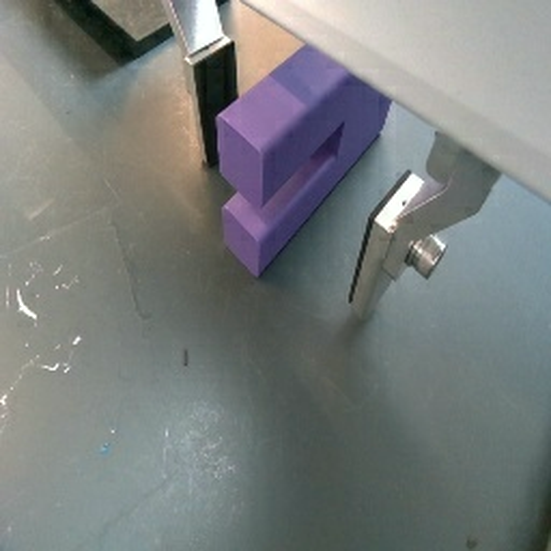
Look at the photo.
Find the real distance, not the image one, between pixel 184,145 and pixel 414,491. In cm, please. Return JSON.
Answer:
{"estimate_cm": 15.3}
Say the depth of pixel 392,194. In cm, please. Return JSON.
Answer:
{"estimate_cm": 11.4}
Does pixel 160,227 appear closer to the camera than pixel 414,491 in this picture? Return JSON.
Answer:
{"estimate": false}
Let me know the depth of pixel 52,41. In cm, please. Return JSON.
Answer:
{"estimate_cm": 20.2}
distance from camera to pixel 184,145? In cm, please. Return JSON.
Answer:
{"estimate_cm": 17.3}
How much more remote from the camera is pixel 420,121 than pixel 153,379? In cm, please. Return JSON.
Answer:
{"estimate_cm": 6.7}
